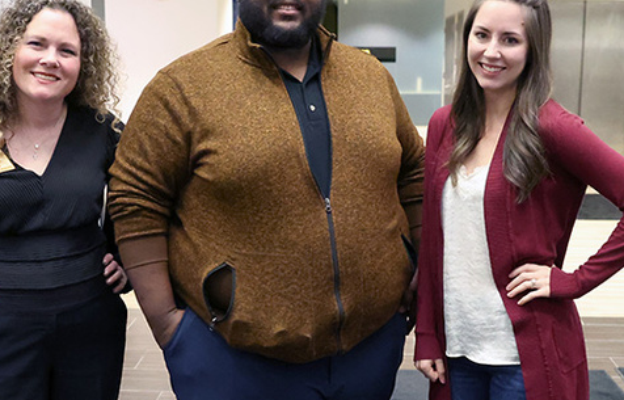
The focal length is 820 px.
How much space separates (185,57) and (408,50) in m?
17.8

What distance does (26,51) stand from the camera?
1830mm

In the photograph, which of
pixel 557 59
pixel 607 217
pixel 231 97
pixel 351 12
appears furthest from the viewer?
pixel 351 12

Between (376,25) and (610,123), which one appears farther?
(376,25)

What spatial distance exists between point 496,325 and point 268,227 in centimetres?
55

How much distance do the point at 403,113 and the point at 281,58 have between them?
36cm

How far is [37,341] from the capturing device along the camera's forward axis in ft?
5.96

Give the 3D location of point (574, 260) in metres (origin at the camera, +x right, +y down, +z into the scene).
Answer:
(2.00, 0.46, 6.30)

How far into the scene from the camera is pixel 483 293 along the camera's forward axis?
1786 mm

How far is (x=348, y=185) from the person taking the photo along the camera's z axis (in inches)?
66.8

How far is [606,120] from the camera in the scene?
9942 millimetres

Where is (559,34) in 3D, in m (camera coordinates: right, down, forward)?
(2.90, -1.94, 9.69)

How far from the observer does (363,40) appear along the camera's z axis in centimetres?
1910

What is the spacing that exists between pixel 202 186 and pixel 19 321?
543 millimetres

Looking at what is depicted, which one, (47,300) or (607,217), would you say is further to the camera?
(607,217)

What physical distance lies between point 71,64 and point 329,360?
89cm

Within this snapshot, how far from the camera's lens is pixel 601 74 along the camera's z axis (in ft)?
32.3

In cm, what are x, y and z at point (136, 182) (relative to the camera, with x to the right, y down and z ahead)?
(-37, -4, 170)

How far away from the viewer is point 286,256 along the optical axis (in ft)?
5.40

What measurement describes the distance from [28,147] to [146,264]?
1.41 feet

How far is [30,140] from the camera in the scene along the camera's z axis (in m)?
1.90

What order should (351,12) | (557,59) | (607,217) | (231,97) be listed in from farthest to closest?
(351,12), (557,59), (607,217), (231,97)

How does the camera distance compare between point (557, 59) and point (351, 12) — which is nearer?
point (557, 59)
